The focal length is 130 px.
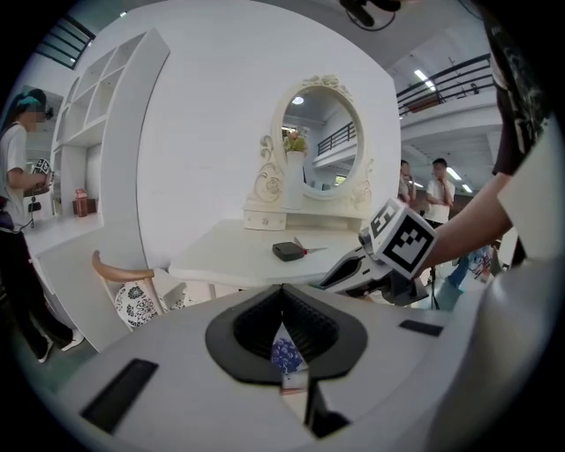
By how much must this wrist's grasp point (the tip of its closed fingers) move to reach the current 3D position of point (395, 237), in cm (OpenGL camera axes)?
(11.6, 3.6, -0.9)

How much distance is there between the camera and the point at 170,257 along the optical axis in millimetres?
650

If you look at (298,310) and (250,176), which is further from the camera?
(250,176)

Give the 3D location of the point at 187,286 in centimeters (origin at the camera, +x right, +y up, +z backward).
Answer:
(-22.0, -15.0, -25.5)

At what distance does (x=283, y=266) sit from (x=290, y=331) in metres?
0.206

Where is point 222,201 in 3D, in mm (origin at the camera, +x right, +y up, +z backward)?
(-292, 102, -615)

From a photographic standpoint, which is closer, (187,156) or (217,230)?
(217,230)

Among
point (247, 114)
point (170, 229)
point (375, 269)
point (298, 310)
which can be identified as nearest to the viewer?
point (298, 310)

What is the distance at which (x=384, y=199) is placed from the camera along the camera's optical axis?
729 mm

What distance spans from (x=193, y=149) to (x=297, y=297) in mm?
759

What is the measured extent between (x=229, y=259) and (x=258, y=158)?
48.3cm

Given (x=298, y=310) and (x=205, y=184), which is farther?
(x=205, y=184)

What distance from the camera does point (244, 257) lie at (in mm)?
311

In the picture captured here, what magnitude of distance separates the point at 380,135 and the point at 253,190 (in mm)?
843

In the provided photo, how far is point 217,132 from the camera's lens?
532 millimetres

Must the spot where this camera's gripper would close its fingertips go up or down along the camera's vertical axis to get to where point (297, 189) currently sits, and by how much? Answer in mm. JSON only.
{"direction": "up", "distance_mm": 192}

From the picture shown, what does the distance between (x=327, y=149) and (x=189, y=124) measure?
0.728 m

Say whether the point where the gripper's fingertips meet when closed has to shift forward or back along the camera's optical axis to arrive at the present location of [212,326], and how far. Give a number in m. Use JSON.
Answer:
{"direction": "back", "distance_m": 0.061}

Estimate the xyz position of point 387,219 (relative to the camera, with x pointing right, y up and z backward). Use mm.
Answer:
(128, 4, -135)

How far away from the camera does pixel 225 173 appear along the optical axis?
585mm

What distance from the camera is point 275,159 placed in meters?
0.576

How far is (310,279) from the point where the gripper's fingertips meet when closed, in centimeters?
17.8

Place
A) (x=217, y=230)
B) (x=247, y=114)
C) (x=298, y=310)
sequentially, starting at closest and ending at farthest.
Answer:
(x=298, y=310), (x=217, y=230), (x=247, y=114)

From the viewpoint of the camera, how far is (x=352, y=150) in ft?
2.130

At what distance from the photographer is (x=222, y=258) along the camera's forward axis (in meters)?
0.295

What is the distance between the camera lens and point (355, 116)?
0.583 meters

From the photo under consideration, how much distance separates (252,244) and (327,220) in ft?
1.511
